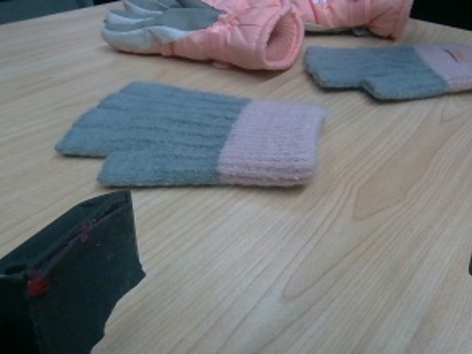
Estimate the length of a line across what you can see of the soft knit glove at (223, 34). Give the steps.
Real span ≈ 19.1 cm
Edge pixels: (102, 34), (303, 34)
Span in pixels = 303 - 102 = 201 px
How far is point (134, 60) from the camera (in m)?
0.33
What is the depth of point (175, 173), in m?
0.19
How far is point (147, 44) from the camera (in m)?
0.33
